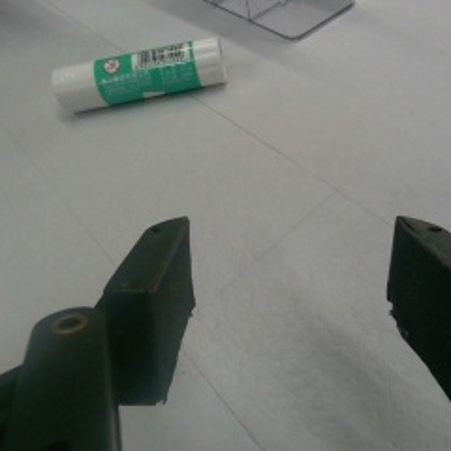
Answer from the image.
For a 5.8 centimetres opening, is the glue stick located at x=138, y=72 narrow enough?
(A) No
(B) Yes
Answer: (B)
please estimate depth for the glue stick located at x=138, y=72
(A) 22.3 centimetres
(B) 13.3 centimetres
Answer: (A)
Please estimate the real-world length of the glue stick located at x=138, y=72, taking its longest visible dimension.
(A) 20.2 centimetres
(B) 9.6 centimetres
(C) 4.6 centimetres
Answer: (B)
